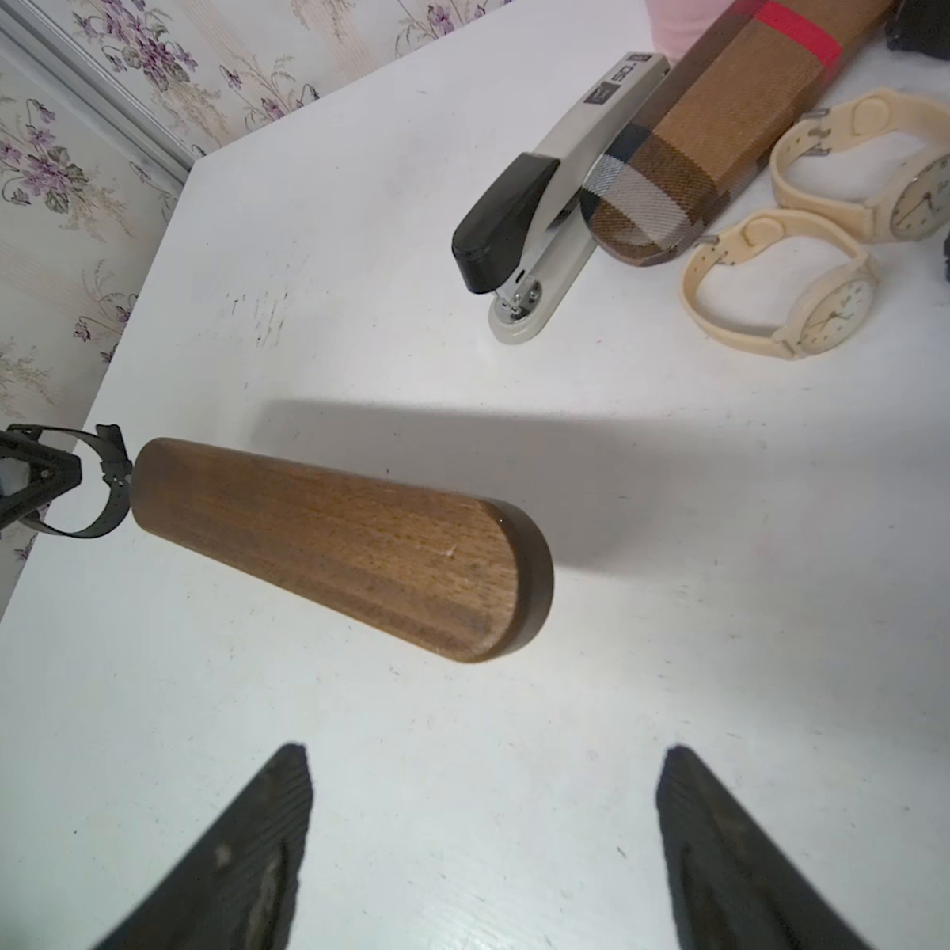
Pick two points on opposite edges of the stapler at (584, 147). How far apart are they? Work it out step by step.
Physical size ≈ 14.2 cm
Endpoints: (490, 292), (647, 52)
Size in pixels = sqrt((647 - 490)^2 + (292 - 52)^2) = 287 px
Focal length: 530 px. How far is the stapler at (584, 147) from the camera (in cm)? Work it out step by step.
Depth = focal length * physical size / size in pixels = 530 * 14.2 / 287 = 26.2 cm
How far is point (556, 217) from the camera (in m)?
0.269
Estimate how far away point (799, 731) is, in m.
0.178
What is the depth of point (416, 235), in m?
0.381
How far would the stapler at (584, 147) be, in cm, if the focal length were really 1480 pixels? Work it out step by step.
Depth = focal length * physical size / size in pixels = 1480 * 14.2 / 287 = 73.2 cm
